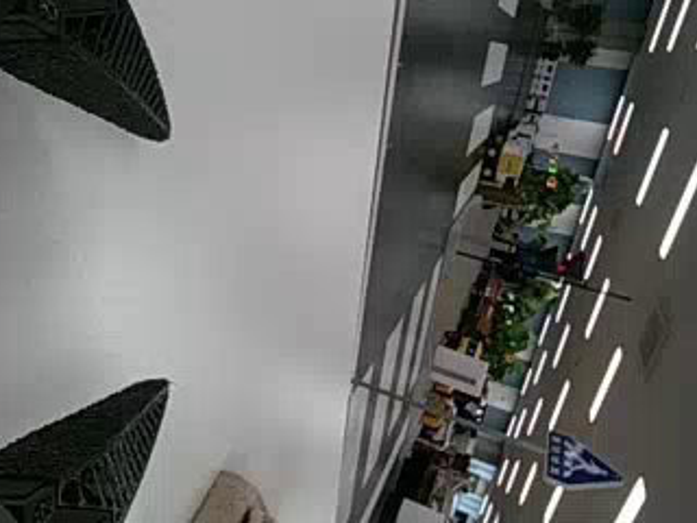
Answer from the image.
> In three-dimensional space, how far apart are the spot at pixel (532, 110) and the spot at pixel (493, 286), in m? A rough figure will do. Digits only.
4.2
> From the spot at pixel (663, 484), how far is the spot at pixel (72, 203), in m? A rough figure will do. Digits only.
5.0
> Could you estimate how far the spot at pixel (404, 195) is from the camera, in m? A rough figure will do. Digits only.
3.8
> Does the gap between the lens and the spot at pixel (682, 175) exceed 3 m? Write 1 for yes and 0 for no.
1
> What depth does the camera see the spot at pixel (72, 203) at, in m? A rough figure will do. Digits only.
0.2
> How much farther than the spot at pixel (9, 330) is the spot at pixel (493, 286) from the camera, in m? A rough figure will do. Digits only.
10.3
